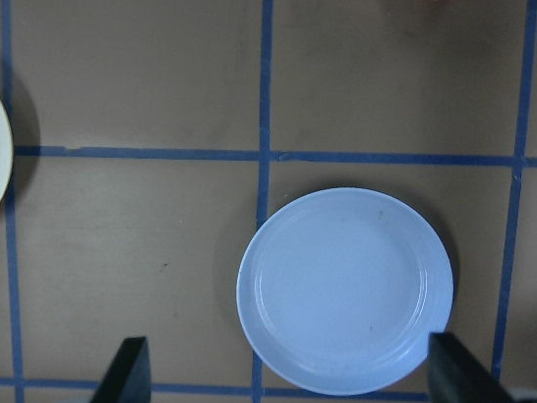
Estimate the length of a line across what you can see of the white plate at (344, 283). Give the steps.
Real size ~ 20.2 cm
Edge pixels: (286, 378), (401, 202)
Size in pixels = sqrt((401 - 286)**2 + (378 - 202)**2) = 210 px
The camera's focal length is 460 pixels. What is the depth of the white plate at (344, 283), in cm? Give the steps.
Distance from the camera = focal length * real size / size in pixels = 460 * 20.2 / 210 = 44.2 cm
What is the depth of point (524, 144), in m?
0.427
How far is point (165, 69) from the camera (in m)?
0.430
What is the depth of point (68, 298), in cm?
46.1
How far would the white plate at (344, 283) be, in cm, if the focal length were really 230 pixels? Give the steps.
Distance from the camera = focal length * real size / size in pixels = 230 * 20.2 / 210 = 22.1 cm
